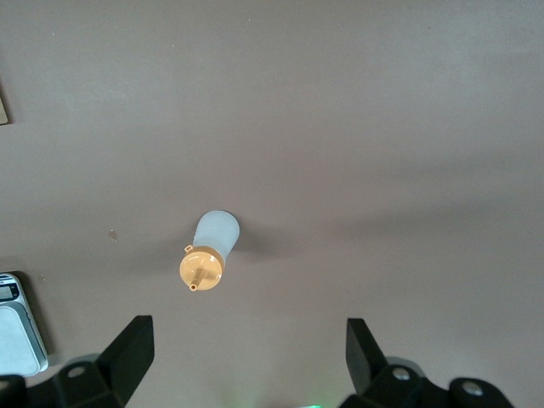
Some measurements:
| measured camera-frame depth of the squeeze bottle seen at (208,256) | 15.9 in |
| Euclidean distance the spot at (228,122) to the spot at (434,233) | 15.5 in |
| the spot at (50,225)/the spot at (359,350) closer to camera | The spot at (359,350) |
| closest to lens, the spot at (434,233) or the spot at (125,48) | The spot at (125,48) |
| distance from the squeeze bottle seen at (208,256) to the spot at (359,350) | 11.8 in |
